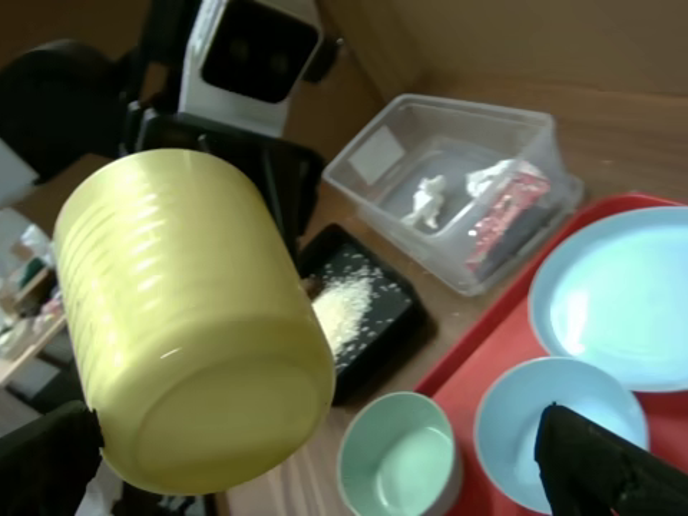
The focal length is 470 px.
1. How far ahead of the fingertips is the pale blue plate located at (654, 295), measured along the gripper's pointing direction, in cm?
It's 28.0 cm.
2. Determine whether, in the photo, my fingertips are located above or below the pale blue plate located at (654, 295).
The fingertips appear below the pale blue plate located at (654, 295) in the photo.
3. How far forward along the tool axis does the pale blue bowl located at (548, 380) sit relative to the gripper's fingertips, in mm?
About 237 mm, forward only.
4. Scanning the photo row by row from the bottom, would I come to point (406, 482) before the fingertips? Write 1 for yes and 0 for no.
1.
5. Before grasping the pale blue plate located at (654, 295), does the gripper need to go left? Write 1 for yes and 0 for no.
0
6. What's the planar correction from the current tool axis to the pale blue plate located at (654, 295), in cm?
It's 29.1 cm to the right and 12.5 cm down.
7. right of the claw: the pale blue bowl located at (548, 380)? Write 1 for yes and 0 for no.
1
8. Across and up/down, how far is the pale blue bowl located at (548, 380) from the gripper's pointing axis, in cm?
Aligning the claw with the pale blue bowl located at (548, 380) in the gripper's frame takes 19.1 cm to the right and 18.2 cm down.
